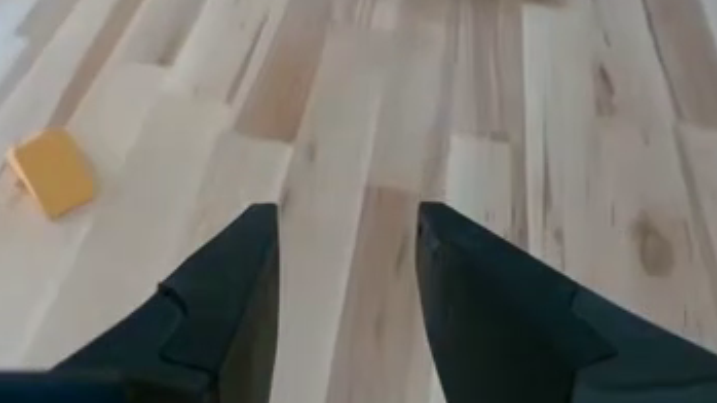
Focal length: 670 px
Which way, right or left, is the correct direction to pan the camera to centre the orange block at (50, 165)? left
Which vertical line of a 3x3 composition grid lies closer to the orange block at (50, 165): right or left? left
